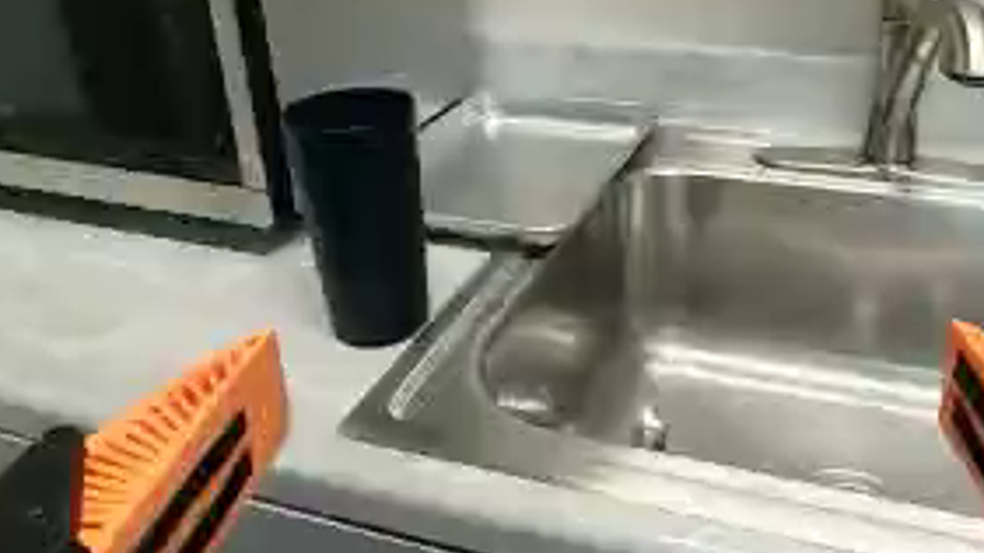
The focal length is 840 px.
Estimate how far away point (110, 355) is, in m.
0.584
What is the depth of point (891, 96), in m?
0.792
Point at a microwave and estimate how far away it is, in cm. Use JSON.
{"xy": [64, 22], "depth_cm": 66.4}
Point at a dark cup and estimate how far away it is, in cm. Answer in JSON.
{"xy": [351, 141], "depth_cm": 52.1}
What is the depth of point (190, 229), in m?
0.751
